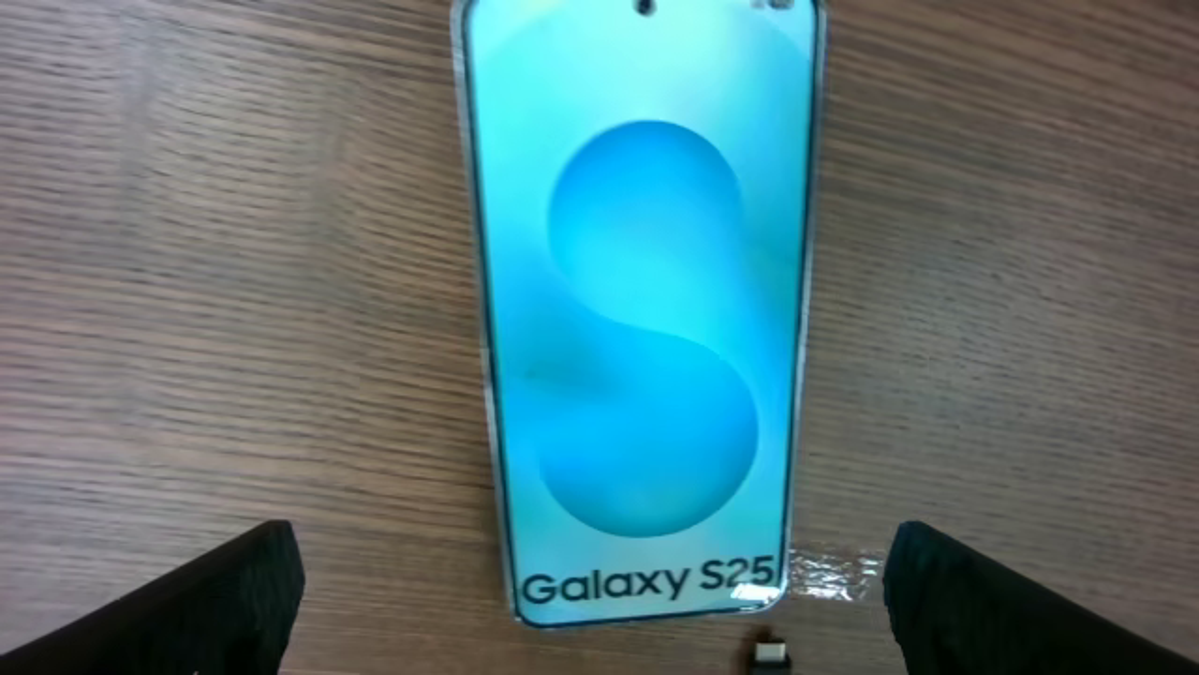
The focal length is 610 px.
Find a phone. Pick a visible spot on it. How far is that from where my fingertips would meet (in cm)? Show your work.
Where the fingertips would meet: at (594, 554), depth ≈ 9.5 cm
Phone: at (639, 100), depth ≈ 11.6 cm
Forward = object depth - fingertip depth = 11.6 - 9.5 = 2.1 cm
Right of the fingertips ≈ 0.8 cm
Down from the fingertips ≈ -7.9 cm
Distance = √(forward² + right² + down²) = √(2.1² + 0.8² + (-7.9)²) = 8.2 cm
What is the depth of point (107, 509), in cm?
13.7
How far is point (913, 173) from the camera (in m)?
0.136
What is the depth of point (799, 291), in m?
0.130
